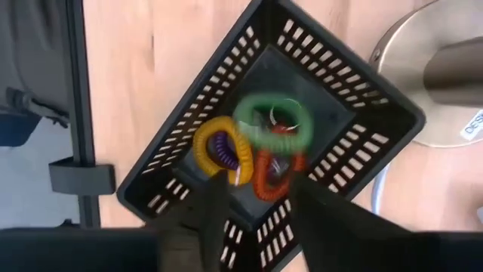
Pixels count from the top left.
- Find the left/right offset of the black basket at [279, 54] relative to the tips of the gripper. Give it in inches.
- right 0.7 in
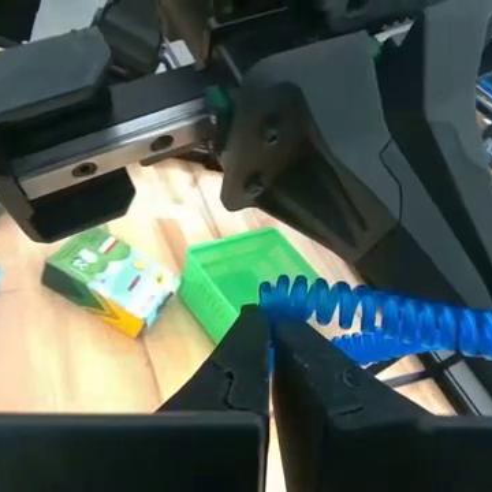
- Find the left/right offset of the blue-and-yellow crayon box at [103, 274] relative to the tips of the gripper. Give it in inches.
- left 4.9 in
